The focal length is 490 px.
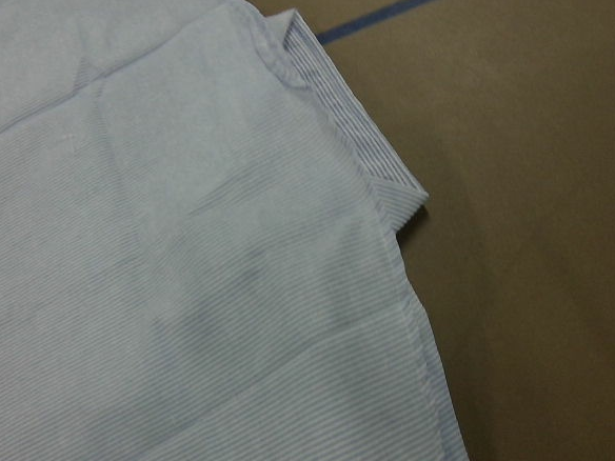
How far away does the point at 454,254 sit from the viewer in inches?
9.78

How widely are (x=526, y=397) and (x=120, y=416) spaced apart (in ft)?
0.677

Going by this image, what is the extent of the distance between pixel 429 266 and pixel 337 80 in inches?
5.04

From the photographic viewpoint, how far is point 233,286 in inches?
9.90

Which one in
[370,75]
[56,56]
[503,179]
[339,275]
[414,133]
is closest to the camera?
[339,275]

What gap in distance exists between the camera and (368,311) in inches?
8.96

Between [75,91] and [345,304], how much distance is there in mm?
256

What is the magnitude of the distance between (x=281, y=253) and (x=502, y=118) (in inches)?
5.56

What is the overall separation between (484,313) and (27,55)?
1.250ft

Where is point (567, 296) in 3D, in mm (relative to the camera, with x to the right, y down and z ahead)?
(122, 31, 227)

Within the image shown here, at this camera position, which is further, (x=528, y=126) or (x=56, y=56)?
(x=56, y=56)

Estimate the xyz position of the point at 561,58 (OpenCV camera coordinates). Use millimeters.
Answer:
(140, -95, 264)

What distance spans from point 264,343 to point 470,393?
100mm

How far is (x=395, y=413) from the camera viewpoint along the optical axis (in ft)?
0.699

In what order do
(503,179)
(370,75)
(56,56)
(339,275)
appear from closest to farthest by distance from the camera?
(339,275) → (503,179) → (370,75) → (56,56)

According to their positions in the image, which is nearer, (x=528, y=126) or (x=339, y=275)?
(x=339, y=275)

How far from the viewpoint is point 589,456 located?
0.673 feet

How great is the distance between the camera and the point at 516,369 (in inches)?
8.80

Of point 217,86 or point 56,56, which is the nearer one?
point 217,86

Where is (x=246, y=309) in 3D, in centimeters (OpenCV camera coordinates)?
(-3.1, 4.0, 24.7)

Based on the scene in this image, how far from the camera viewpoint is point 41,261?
1.040ft

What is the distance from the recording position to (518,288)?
0.234 meters

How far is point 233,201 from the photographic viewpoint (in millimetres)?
270
